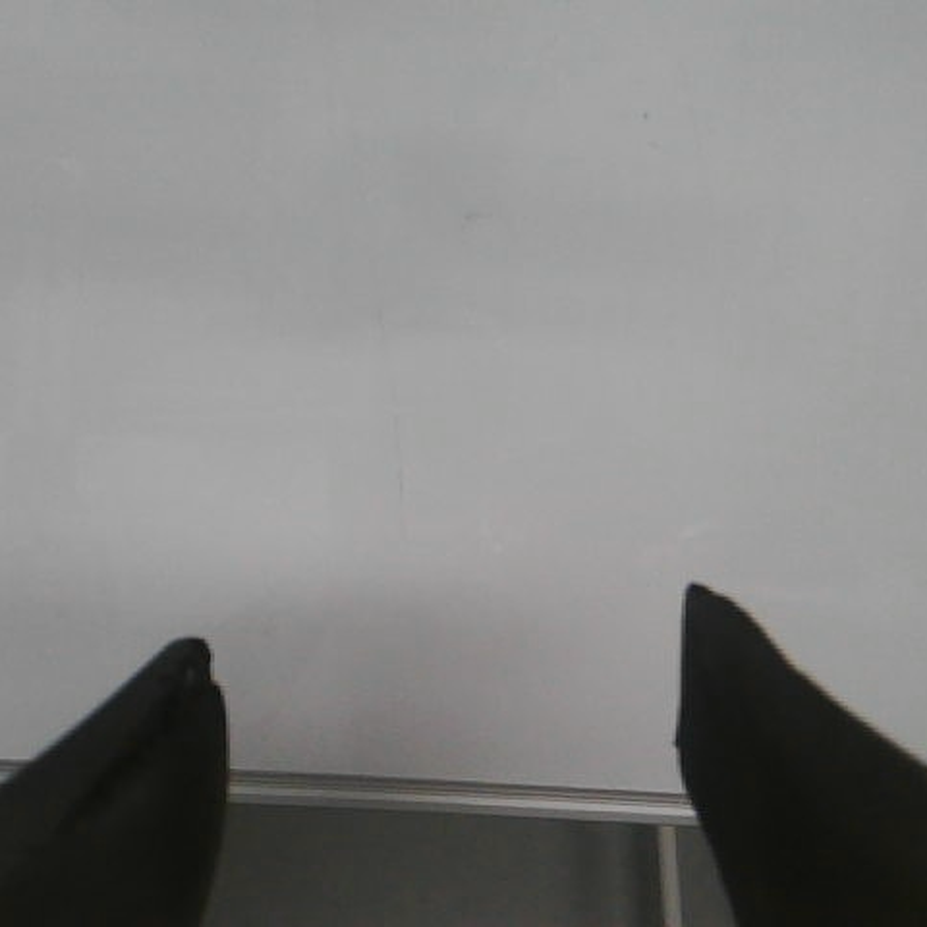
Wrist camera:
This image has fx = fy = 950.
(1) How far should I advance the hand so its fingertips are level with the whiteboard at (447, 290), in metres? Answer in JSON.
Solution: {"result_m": 0.191}
